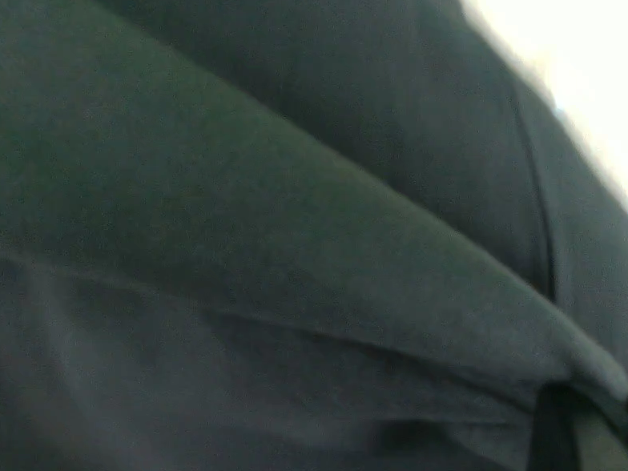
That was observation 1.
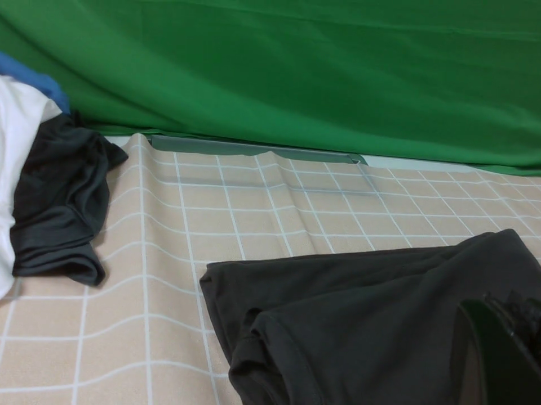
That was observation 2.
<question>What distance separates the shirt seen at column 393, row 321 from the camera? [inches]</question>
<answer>15.9</answer>
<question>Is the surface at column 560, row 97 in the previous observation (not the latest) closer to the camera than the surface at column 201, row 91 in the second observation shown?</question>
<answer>Yes</answer>
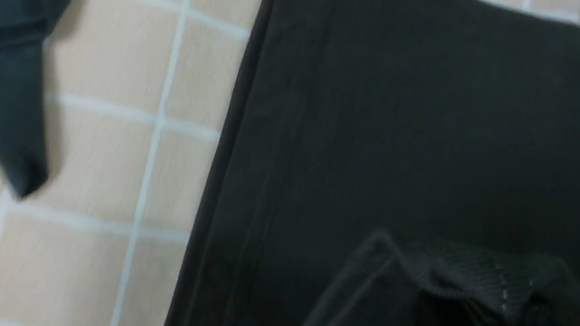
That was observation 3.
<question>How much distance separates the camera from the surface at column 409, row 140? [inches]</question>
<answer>9.7</answer>
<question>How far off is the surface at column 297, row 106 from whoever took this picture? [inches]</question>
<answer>9.2</answer>
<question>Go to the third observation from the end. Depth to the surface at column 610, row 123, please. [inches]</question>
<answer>8.0</answer>
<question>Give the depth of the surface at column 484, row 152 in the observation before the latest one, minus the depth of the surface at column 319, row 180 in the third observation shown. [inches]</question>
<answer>19.1</answer>
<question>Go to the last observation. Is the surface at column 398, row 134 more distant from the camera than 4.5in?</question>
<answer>Yes</answer>
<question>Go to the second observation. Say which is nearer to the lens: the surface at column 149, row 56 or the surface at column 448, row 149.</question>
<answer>surface at column 149, row 56</answer>
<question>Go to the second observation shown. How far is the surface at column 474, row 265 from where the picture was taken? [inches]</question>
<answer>18.5</answer>
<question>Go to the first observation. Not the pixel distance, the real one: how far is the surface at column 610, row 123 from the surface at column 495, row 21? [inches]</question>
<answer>1.7</answer>
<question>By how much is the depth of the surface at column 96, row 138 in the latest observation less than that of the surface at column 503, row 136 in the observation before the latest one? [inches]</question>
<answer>19.6</answer>
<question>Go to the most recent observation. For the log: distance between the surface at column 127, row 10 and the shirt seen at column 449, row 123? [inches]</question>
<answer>5.3</answer>
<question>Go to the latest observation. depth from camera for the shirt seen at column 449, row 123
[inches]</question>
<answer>9.9</answer>
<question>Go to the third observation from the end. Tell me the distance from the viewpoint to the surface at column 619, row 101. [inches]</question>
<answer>8.0</answer>
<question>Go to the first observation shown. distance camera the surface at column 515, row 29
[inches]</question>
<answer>7.8</answer>
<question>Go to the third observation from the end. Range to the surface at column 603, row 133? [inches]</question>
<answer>8.0</answer>
